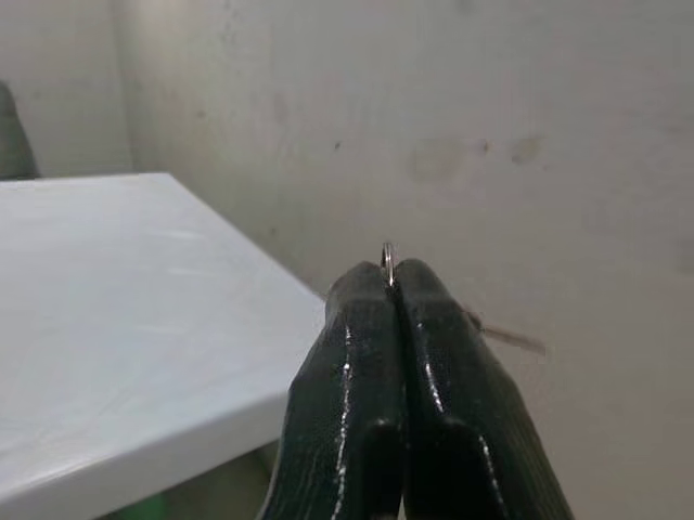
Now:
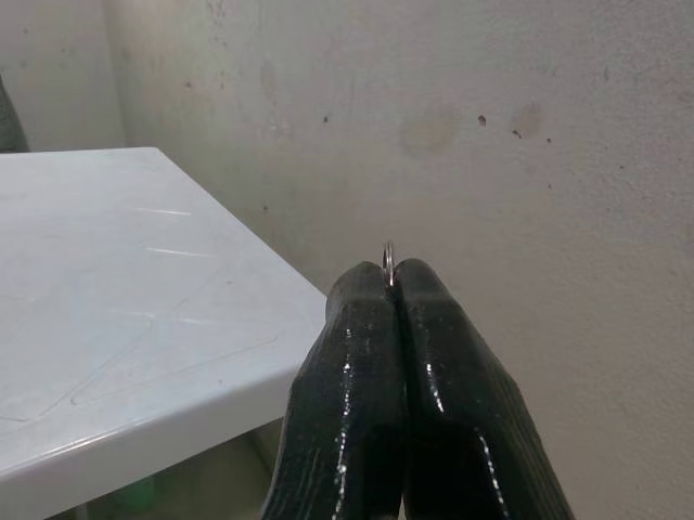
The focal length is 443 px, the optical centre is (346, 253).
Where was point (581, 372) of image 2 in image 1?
[584, 380]
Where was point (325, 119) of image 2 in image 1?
[337, 146]
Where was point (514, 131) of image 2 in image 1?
[515, 157]
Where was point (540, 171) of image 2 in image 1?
[541, 193]
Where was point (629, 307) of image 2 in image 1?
[626, 317]
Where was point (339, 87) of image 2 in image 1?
[350, 116]
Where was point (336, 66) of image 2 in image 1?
[347, 97]
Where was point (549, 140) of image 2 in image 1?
[548, 165]
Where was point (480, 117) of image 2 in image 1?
[484, 144]
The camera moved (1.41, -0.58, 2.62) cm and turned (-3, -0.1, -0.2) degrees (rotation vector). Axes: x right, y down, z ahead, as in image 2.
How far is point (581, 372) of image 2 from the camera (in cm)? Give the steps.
In image 1: (584, 380)
Lens distortion: small
Without the rotation = (584, 380) rotated by (3, 0.1, 0.2) degrees = (581, 356)
Parallax in y = 356 - 372 = -16 px
Pixels from centre = 356 - 253 = 103 px
Depth = (focal length × move down - pixels from centre × move ahead) / parallax = (443 × (-0.58) - 103 × 2.62) / (-16) = (-256.94 - 269.86) / (-16) = -526.8 / (-16) = 32.9 cm
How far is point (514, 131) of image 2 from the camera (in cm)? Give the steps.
In image 1: (515, 157)
Lens distortion: small
Without the rotation = (515, 157) rotated by (3, 0.1, 0.2) degrees = (518, 133)
Parallax in x = 518 - 514 = 4 px, too small to triangulate
Depth by eye ≈ 33.9 cm
